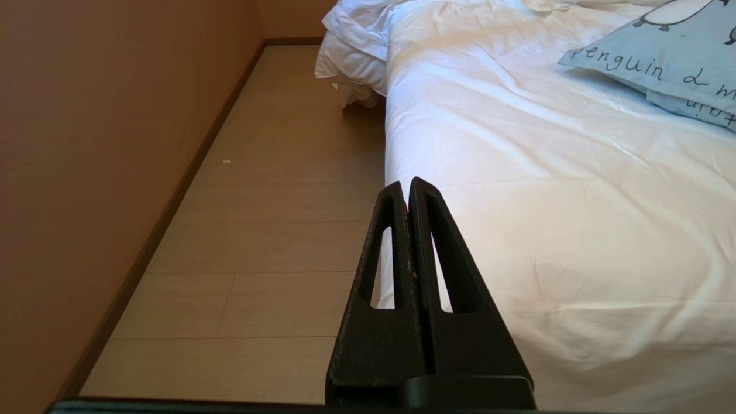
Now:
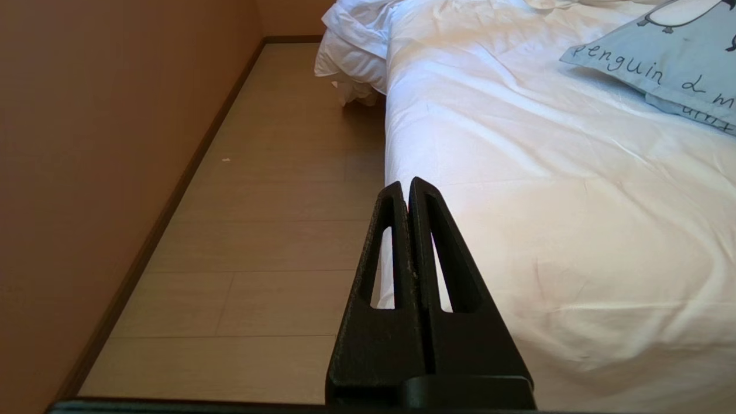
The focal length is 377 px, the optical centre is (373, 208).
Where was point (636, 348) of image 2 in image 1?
[634, 347]
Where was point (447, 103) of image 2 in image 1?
[446, 104]
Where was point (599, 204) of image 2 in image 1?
[598, 205]
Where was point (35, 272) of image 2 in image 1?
[36, 273]
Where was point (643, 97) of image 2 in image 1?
[644, 95]
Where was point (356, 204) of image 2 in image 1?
[356, 206]
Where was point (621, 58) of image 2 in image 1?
[619, 58]
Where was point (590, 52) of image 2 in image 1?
[588, 54]
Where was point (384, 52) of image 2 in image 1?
[384, 54]
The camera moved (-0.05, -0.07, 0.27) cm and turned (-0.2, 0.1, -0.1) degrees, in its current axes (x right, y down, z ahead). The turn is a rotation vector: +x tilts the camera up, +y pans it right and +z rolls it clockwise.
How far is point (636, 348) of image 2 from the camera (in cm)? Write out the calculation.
In image 1: (634, 347)
Lens distortion: small
With the camera's turn undone = (634, 347) rotated by (0.2, -0.1, 0.1) degrees = (632, 346)
Disparity in x = 632 - 636 = -4 px, too small to triangulate
Depth ≈ 35.0 cm
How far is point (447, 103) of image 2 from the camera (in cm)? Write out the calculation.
In image 1: (446, 104)
Lens distortion: small
With the camera's turn undone = (446, 104) rotated by (0.2, -0.1, 0.1) degrees = (446, 103)
Disparity in x = 446 - 447 = -1 px, too small to triangulate
Depth ≈ 56.8 cm
